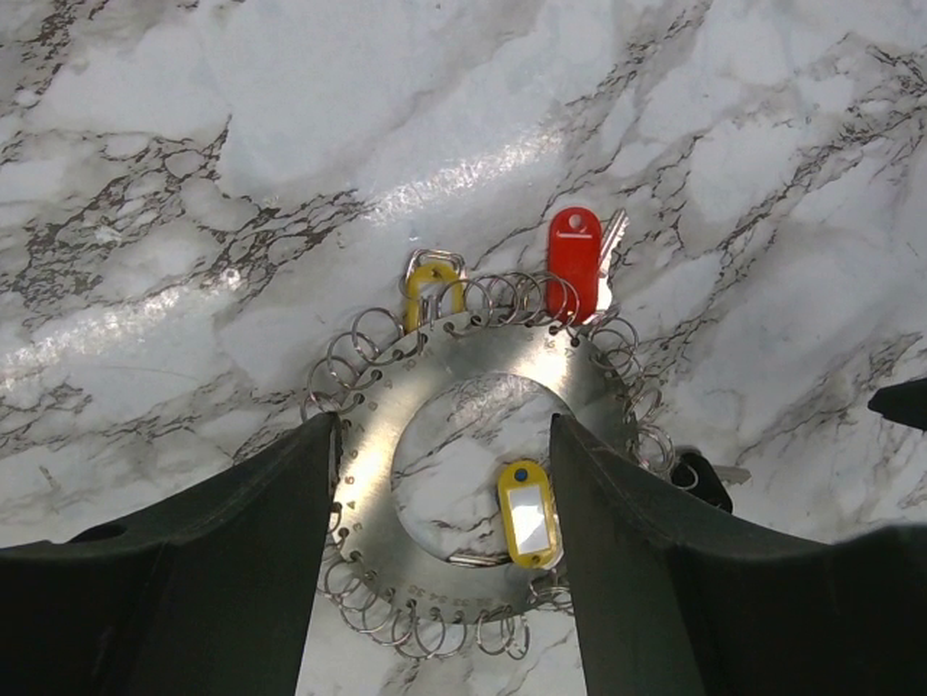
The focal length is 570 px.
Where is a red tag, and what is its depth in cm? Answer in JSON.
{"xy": [574, 242], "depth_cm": 23.9}
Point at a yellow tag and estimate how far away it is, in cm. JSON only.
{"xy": [526, 500], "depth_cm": 24.5}
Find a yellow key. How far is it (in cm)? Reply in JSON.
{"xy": [429, 274], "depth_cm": 22.4}
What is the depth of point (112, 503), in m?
0.205
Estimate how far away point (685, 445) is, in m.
0.277
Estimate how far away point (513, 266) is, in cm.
23.7
